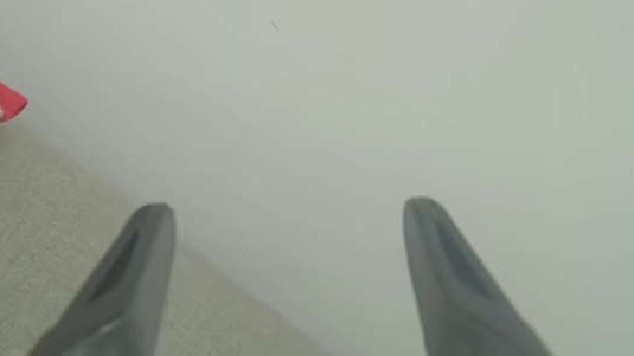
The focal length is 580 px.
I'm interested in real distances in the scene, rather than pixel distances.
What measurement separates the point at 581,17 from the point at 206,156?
40.1 cm

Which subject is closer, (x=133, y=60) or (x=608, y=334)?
(x=133, y=60)

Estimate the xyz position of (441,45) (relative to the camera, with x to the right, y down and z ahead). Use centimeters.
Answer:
(12.2, -13.1, 57.4)

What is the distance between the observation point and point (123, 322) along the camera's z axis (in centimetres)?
8.0

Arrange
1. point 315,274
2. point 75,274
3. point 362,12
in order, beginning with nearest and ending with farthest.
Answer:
point 75,274, point 362,12, point 315,274

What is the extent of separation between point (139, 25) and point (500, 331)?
0.560 meters

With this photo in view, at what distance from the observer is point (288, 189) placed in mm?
627

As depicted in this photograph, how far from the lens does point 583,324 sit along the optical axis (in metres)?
0.688

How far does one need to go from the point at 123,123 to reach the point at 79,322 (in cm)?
55.6

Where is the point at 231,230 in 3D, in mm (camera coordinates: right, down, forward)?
(-95, 58, 645)

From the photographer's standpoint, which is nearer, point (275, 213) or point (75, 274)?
point (75, 274)

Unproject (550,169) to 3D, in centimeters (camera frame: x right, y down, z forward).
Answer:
(24.8, -0.9, 61.9)

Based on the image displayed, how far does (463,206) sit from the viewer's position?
0.631 m

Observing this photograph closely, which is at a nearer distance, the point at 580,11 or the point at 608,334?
the point at 580,11

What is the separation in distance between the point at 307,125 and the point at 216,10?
0.146m

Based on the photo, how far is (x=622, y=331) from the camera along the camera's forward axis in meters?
0.691

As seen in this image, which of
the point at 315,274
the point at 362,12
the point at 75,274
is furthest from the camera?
the point at 315,274

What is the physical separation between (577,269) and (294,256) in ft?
1.061

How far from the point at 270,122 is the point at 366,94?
10.3 centimetres

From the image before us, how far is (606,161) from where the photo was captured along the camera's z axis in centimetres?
61.6

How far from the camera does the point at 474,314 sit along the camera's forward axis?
3.05 inches

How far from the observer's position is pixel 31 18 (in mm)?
568

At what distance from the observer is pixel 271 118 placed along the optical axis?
0.600 meters
